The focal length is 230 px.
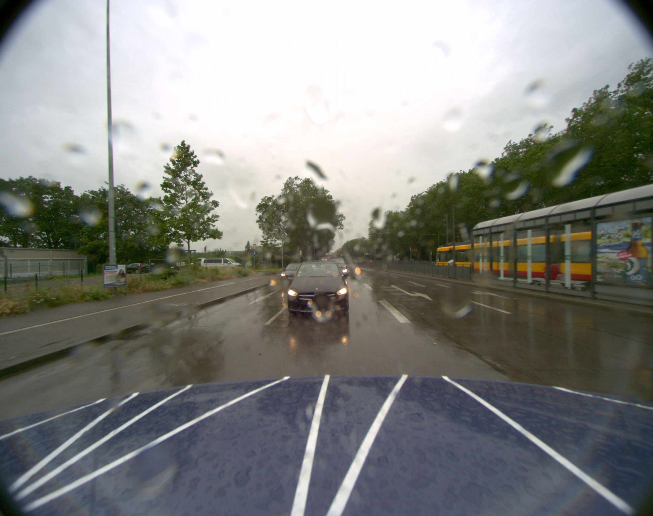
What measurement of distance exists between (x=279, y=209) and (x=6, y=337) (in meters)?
40.0

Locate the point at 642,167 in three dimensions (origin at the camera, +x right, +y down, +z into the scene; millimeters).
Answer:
(25992, -7661, 18952)

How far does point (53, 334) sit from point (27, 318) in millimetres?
2360

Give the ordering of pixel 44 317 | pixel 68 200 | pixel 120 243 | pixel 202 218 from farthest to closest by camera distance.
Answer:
pixel 68 200 > pixel 120 243 > pixel 202 218 > pixel 44 317

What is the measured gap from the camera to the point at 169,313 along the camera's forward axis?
720cm

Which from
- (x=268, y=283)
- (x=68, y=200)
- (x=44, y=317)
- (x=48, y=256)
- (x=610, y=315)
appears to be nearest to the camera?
(x=610, y=315)

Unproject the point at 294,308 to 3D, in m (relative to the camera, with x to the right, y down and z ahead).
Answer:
(-0.90, 1.28, 6.12)

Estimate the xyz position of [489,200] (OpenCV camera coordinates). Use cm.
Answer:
(2495, -926, 3547)

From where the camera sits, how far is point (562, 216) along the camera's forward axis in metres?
7.82

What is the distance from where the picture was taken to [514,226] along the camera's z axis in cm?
966

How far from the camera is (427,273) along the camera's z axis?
17.8 metres

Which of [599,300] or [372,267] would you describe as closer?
[599,300]

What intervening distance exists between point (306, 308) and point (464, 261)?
23463 mm

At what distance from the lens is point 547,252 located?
8200 mm

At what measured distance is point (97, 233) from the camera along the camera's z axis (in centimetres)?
3591

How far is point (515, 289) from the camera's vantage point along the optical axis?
31.5 ft

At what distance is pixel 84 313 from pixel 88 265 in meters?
45.2

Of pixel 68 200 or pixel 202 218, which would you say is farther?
pixel 68 200

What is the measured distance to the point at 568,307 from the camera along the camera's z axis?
6.96 metres

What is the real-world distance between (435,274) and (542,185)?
779 inches

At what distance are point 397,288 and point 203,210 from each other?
12650 millimetres

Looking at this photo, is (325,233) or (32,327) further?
(325,233)

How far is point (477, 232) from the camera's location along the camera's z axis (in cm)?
1197
